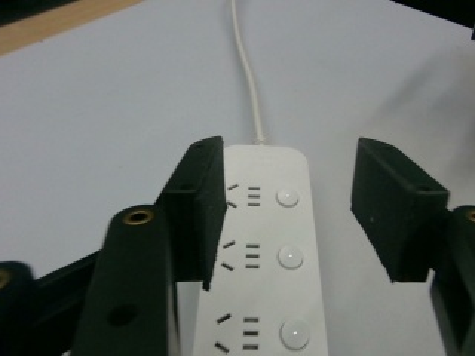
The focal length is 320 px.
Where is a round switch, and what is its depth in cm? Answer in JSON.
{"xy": [287, 198], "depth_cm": 21.5}
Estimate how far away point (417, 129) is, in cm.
31.0
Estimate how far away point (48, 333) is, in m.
0.065
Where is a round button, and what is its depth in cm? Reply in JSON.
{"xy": [294, 330], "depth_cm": 16.7}
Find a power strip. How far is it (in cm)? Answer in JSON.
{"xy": [261, 306], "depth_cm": 17.4}
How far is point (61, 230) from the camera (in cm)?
22.4
